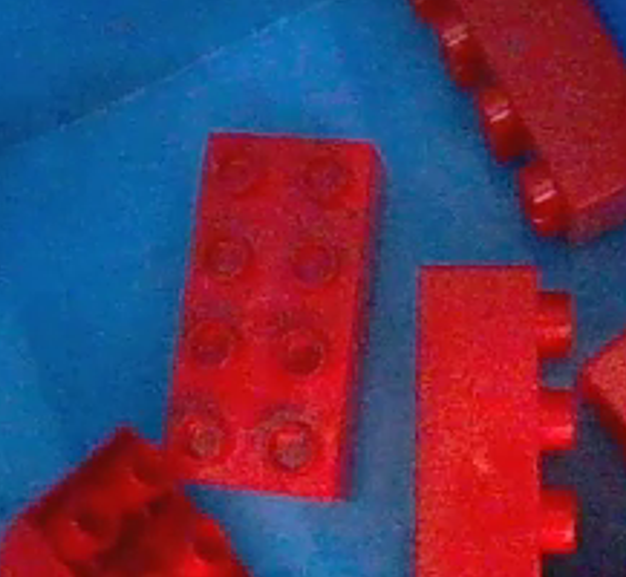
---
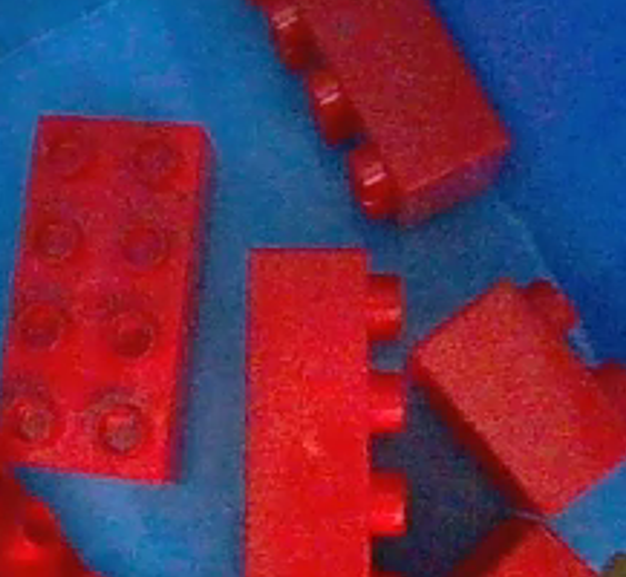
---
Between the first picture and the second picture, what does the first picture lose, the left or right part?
right

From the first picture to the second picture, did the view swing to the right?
yes

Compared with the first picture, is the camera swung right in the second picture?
yes

